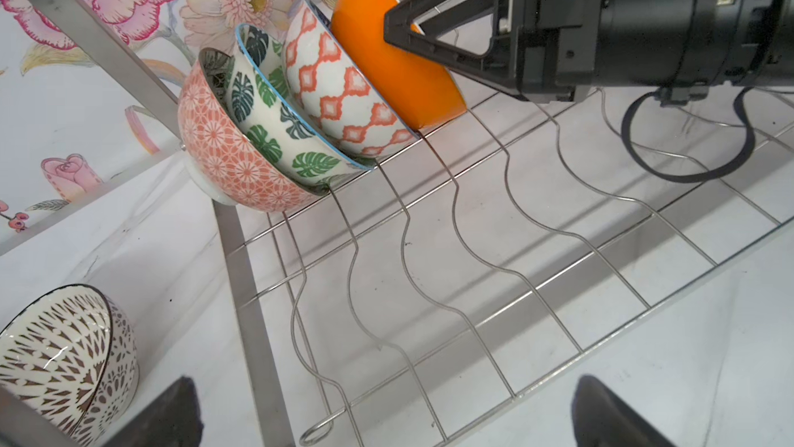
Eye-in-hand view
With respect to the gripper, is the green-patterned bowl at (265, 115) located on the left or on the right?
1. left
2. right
1.

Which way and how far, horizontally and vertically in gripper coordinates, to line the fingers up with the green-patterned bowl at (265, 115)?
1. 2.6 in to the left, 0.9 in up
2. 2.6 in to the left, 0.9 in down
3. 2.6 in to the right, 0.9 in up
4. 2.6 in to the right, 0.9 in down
1.

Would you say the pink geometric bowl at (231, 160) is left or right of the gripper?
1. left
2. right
1.

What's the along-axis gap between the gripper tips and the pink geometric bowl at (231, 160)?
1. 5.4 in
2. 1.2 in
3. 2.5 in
1.

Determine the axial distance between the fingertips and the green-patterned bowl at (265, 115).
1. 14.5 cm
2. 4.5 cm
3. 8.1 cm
1.

